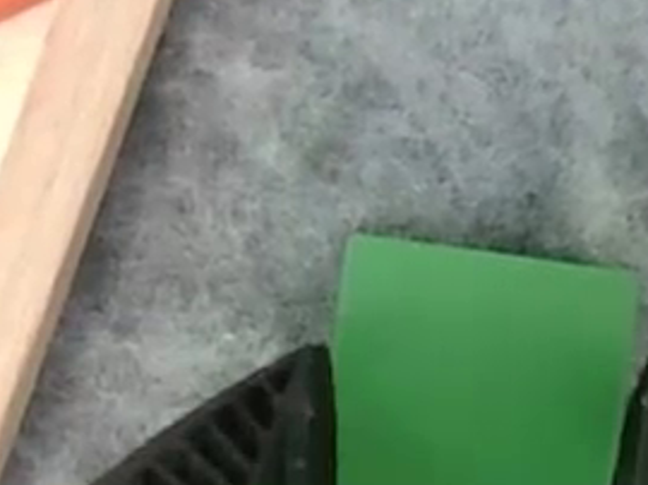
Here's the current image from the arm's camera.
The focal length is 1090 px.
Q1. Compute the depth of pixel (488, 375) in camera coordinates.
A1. 129 millimetres or so.

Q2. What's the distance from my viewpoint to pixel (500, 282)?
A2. About 128 millimetres.

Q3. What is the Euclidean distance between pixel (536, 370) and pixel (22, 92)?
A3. roughly 71 millimetres

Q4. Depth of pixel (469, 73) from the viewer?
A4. It's roughly 138 millimetres from the lens.

